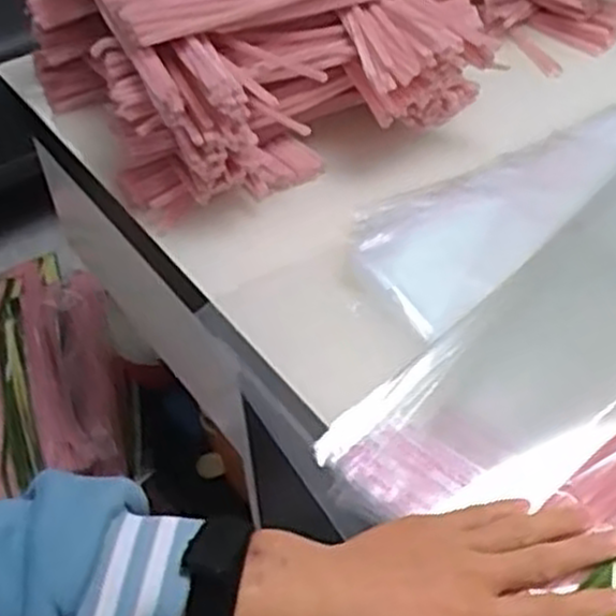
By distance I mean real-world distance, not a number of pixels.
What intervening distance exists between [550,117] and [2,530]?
0.562 m

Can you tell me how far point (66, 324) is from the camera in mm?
1168

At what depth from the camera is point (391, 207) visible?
62.2 cm

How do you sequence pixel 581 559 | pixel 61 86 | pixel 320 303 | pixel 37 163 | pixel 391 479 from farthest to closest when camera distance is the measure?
pixel 37 163 → pixel 61 86 → pixel 320 303 → pixel 391 479 → pixel 581 559

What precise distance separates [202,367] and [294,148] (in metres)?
0.496

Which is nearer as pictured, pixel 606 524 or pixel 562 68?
pixel 606 524

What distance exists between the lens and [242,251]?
1.993 ft

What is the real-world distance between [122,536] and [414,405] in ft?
0.635

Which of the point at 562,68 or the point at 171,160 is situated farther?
the point at 562,68

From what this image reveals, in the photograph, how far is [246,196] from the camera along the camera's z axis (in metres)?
0.635

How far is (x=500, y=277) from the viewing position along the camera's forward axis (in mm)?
563

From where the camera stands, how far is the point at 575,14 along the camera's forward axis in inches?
32.10

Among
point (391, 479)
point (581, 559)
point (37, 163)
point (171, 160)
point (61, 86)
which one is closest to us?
point (581, 559)

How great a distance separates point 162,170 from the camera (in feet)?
2.073

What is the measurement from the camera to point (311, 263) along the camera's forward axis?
0.589 meters

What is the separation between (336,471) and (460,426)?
3.20 inches

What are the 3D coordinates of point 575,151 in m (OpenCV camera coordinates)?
(0.215, -0.126, 0.666)

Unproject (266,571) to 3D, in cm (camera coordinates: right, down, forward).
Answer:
(-1.7, 11.3, 36.9)

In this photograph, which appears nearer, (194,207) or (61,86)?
(194,207)

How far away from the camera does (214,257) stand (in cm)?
61.0

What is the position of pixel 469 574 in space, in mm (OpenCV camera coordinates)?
(76, 126, 400)

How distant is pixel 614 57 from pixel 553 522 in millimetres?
548

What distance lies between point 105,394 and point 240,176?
0.610m
